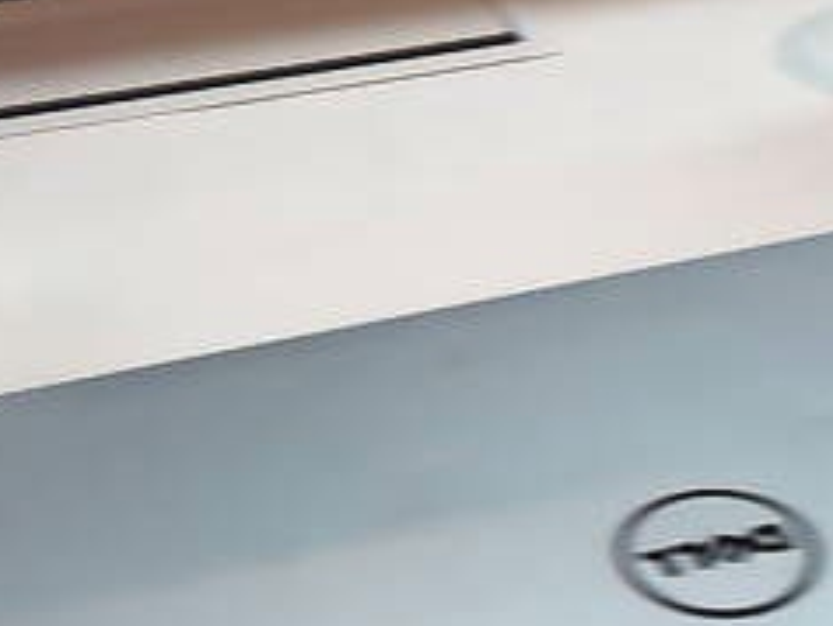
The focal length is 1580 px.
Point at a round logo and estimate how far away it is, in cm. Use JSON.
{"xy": [701, 550], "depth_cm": 31.8}
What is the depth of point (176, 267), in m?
0.476
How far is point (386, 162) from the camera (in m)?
0.531
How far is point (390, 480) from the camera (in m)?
0.344
